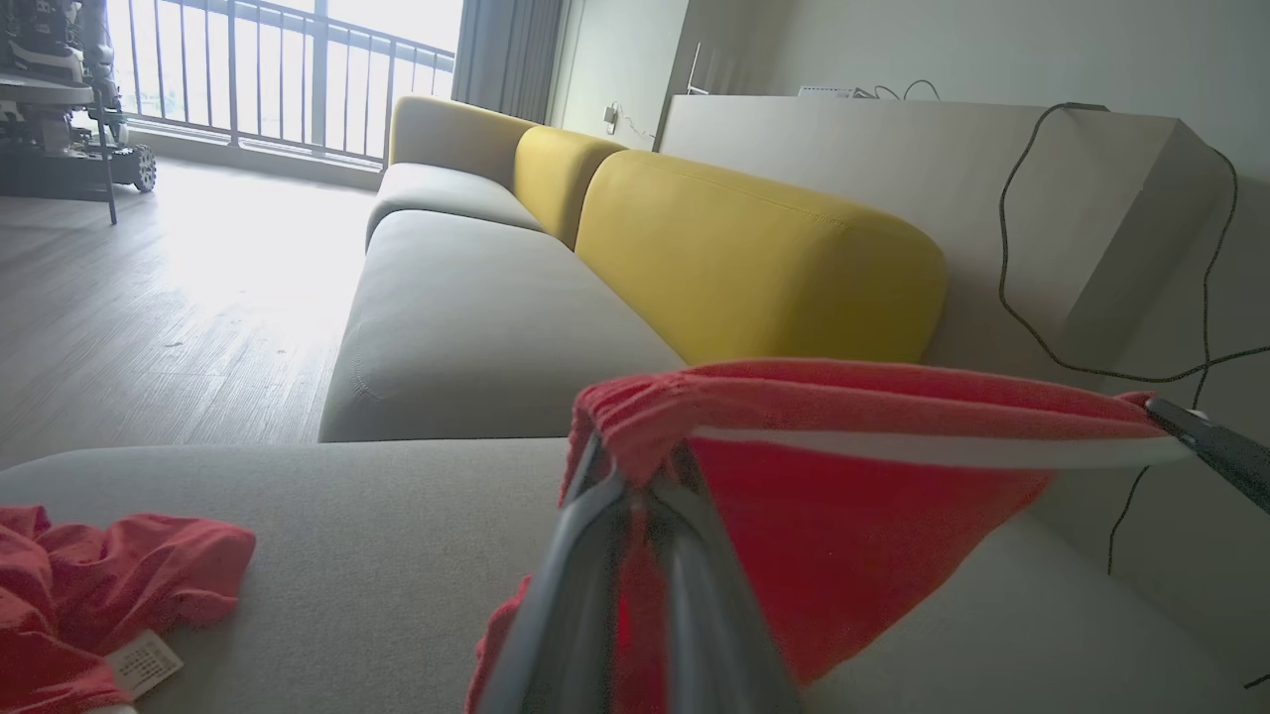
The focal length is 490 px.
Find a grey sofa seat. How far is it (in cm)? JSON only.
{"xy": [491, 325], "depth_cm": 76.6}
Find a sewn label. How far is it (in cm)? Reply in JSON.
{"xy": [143, 660], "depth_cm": 22.4}
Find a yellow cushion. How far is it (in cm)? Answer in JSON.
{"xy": [765, 269], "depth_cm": 79.5}
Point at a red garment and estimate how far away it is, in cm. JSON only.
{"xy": [99, 586], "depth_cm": 22.8}
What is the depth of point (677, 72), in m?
1.782
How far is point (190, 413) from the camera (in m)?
0.951
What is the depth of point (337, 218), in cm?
249.1
